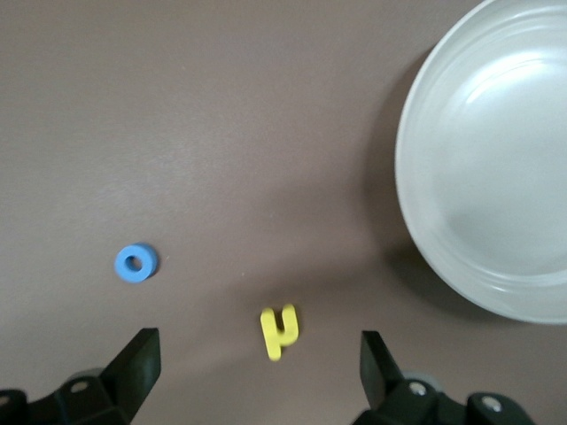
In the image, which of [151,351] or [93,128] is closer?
[151,351]

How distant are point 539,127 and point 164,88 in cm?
23.8

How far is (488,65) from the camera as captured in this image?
20.6 cm

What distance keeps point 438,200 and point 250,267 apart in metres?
0.129

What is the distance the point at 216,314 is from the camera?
9.24 inches

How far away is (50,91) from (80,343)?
172 mm

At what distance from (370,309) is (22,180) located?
250 mm

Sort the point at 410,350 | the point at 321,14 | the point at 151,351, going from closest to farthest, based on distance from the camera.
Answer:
1. the point at 151,351
2. the point at 321,14
3. the point at 410,350

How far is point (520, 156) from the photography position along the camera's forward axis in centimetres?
21.3

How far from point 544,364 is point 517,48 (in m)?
0.208

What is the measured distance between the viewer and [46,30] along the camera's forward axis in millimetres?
218

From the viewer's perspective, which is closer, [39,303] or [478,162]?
[478,162]

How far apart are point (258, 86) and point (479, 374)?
0.245 meters

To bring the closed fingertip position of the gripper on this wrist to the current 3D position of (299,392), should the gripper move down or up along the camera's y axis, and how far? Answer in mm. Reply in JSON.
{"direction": "down", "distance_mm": 66}

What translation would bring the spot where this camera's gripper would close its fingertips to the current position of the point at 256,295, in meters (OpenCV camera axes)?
(-0.009, -0.005, 0.069)

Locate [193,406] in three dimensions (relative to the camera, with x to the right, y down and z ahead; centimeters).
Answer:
(-6.6, 13.8, 24.3)

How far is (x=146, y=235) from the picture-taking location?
9.05 inches

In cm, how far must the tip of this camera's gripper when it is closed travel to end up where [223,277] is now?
7.7

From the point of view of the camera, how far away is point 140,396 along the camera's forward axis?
12.9 centimetres

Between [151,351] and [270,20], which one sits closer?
[151,351]

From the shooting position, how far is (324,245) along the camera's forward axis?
0.228 meters

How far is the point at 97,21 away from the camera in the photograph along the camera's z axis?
21.6 centimetres

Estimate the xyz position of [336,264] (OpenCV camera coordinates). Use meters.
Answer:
(0.034, 0.034, 0.229)

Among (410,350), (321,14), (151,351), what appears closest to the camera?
(151,351)

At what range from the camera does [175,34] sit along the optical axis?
21.6 cm

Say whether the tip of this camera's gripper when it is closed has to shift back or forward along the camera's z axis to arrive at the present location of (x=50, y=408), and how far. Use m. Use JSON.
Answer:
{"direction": "back", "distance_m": 0.064}

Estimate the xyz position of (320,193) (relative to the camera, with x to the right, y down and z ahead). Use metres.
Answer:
(0.022, -0.013, 0.224)
